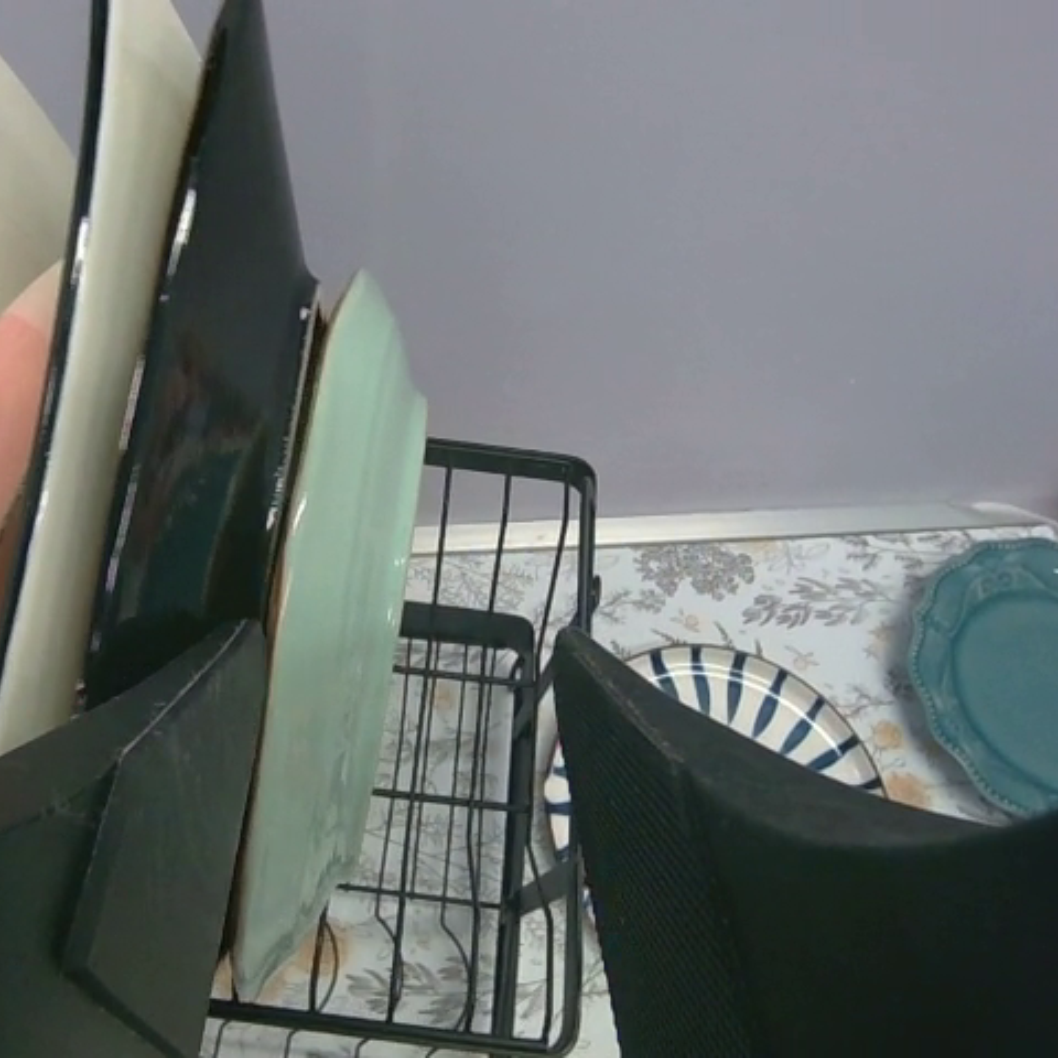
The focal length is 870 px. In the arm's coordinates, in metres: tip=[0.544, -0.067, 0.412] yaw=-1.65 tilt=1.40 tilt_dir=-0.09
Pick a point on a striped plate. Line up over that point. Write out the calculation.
Striped plate: pixel (728, 684)
Going straight down, the gripper lands at: (375, 914)
Error right in the picture: about 0.217 m
Error up in the picture: about 0.134 m
Picture right, in the arm's axes = (cos(yaw), sin(yaw)) = (cos(-1.65), sin(-1.65)) = (-0.079, -0.997)
Picture up, in the arm's axes = (-sin(yaw), cos(yaw)) = (0.997, -0.079)
Move = error right * picture right + error up * picture up = 0.217 * (-0.079, -0.997) + 0.134 * (0.997, -0.079) = (0.116, -0.227) m
Target = tip + move = (0.544, -0.067) + (0.116, -0.227) = (0.660, -0.294) m
Length of the move = sqrt(0.116^2 + (-0.227)^2) = 0.255 m
Already lined up (within 0.02 m)? 0.255 >= 0.02, so no
